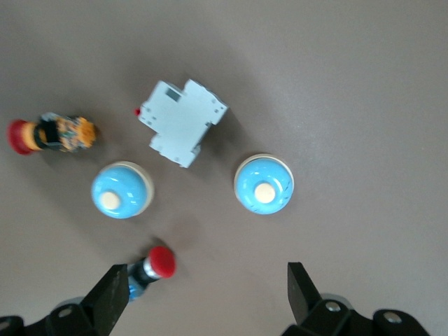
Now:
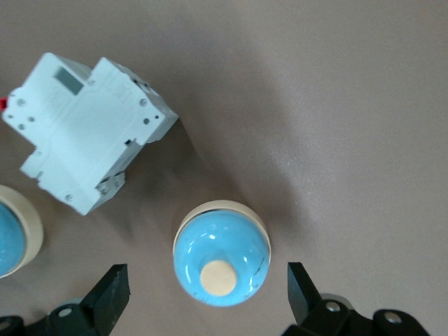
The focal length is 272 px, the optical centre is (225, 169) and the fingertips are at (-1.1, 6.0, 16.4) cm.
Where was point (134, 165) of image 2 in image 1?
[205, 139]
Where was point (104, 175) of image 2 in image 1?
[195, 144]
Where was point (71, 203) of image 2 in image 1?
[179, 162]
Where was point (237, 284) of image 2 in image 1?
[276, 195]
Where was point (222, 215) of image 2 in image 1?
[262, 160]
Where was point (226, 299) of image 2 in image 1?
[270, 205]
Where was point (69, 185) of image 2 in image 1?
[177, 152]
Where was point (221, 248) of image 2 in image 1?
[264, 178]
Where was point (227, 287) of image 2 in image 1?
[270, 197]
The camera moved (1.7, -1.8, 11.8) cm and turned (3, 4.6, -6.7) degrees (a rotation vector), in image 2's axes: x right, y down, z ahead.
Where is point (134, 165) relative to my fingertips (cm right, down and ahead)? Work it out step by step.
Match in image 1: (205, 139)
Lens distortion: small
Corrected for the turn = (205, 139) rotated by (-3, -4.6, 6.7) degrees = (186, 150)
Shift in x = 186 - 134 = 52 px
Pixels from centre = 186 - 225 = -39 px
Depth = (focal length · move right - pixels from centre · move ahead) / shift = (272 · 1.7 - (-39) · 11.8) / 52 = (462.4 - (-460.2)) / 52 = 922.6 / 52 = 17.7 cm
Right of the camera = (x - centre x) · depth / focal length = (134 - 225) · 17.7 / 272 = -5.9 cm
Down from the camera = (y - centre y) · depth / focal length = (165 - 169) · 17.7 / 272 = -0.3 cm
From the fingertips = (right, down, depth) - fingertips = (-5.9, -0.3, 17.7) - (-1.1, 6.0, 16.4) = (-4.8, -6.3, 1.3) cm
Between the fingers? no
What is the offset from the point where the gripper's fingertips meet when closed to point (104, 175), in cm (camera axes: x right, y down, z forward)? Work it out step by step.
Match in image 1: (195, 144)
Lens distortion: small
Corrected for the turn = (195, 144) rotated by (-3, -4.6, 6.7) degrees = (175, 153)
Shift in x = 175 - 104 = 71 px
Pixels from centre = 175 - 225 = -50 px
Depth = (focal length · move right - pixels from centre · move ahead) / shift = (272 · 1.7 - (-50) · 11.8) / 71 = (462.4 - (-590)) / 71 = 1052.4 / 71 = 14.8 cm
Right of the camera = (x - centre x) · depth / focal length = (104 - 225) · 14.8 / 272 = -6.6 cm
Down from the camera = (y - centre y) · depth / focal length = (175 - 169) · 14.8 / 272 = 0.3 cm
From the fingertips = (right, down, depth) - fingertips = (-6.6, 0.3, 14.8) - (-1.1, 6.0, 16.4) = (-5.5, -5.7, -1.6) cm
Between the fingers? no
